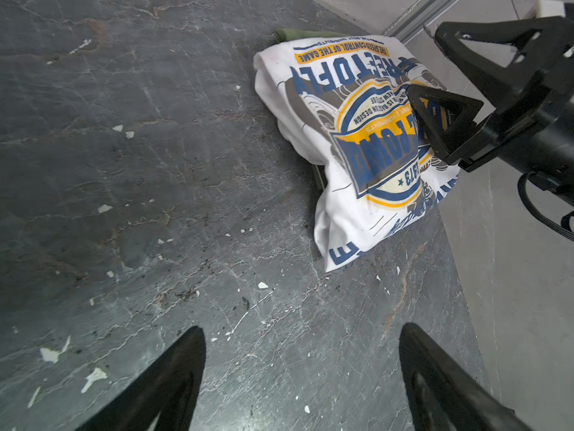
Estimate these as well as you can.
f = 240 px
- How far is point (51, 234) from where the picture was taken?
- about 5.8 inches
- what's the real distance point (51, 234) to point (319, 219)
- about 7.3 inches
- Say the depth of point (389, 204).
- about 8.8 inches
